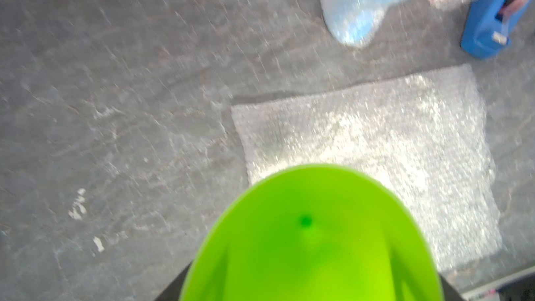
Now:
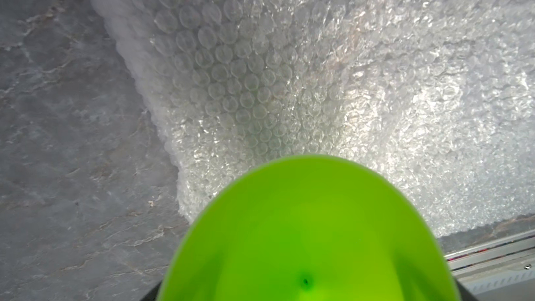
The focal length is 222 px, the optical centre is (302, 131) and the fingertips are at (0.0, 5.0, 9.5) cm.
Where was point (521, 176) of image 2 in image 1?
[445, 229]
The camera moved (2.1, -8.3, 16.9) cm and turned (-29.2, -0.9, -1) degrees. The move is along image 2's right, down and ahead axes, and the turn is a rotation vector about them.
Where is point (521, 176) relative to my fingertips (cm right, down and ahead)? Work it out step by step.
Match in image 1: (445, 229)
Lens distortion: small
Without the rotation = (445, 229) rotated by (29.2, 0.9, 1) degrees = (437, 113)
Parallax in x = 437 - 521 = -84 px
Pixels from centre = 437 - 302 = 135 px
Depth = (focal length · move right - pixels from centre · move ahead) / parallax = (222 · 2.1 - 135 · 16.9) / (-84) = (466.2 - 2281.5) / (-84) = -1815.3 / (-84) = 21.6 cm
Right of the camera ≈ 21.4 cm
Down from the camera ≈ 4.1 cm
From the fingertips = (right, down, depth) - fingertips = (21.4, 4.1, 21.6) - (0.0, 5.0, 9.5) = (21.4, -0.9, 12.1) cm
Is that point where the fingertips would close? no
